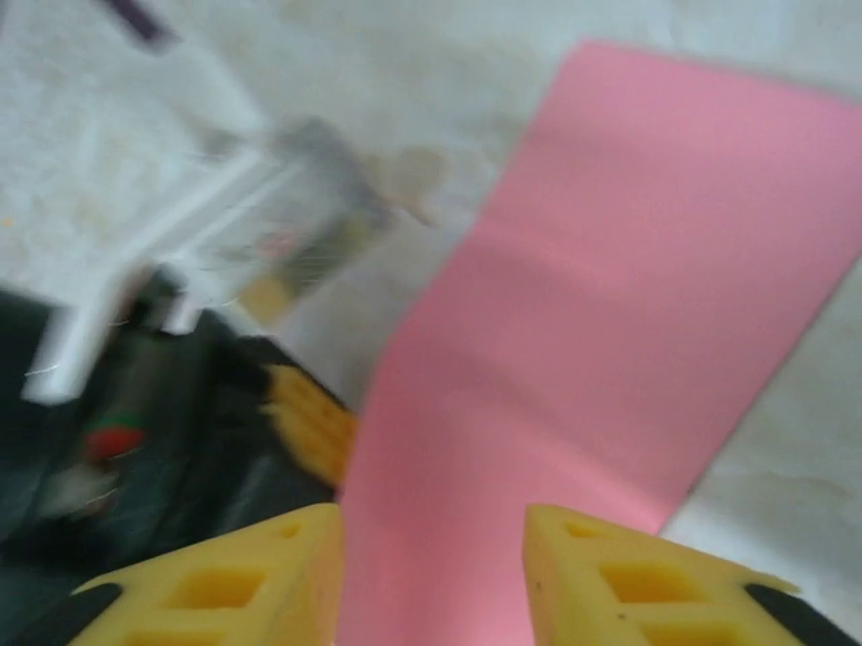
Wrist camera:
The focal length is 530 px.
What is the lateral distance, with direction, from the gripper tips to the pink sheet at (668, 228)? From here, 64 millimetres right.
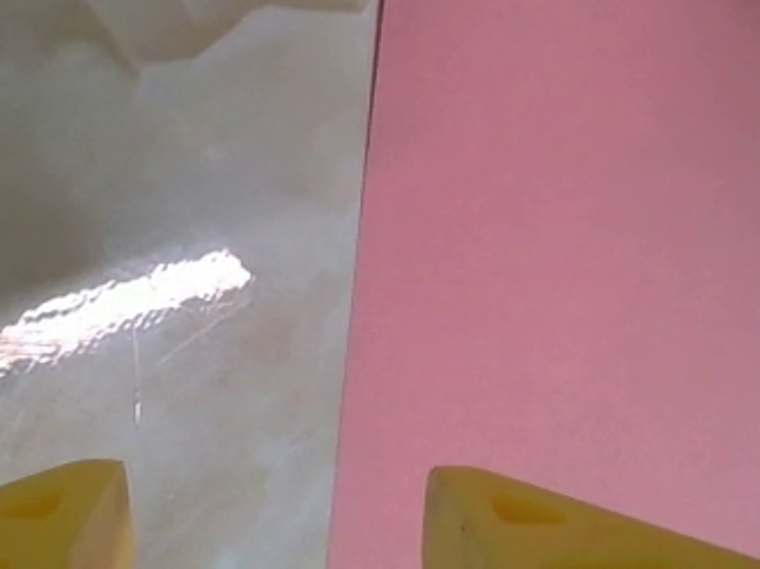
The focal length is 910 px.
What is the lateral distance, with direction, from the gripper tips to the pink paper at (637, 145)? From here, 67 millimetres right.
